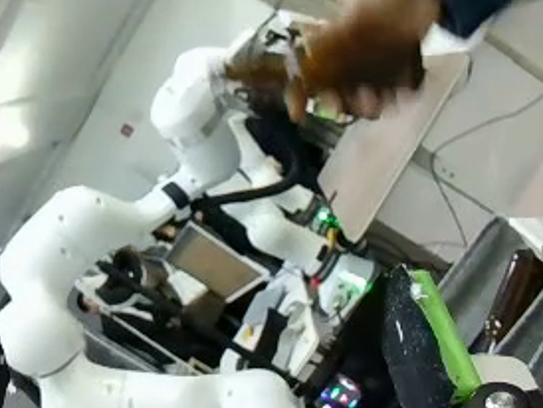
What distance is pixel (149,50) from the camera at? 5.745 metres
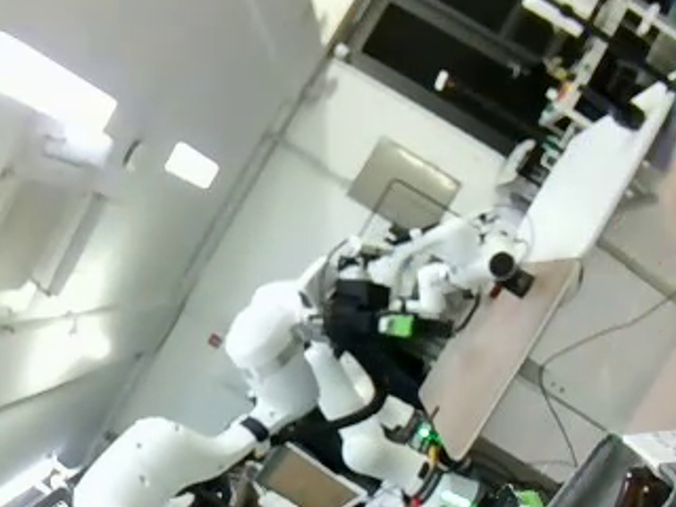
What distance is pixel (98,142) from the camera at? 3.286 metres
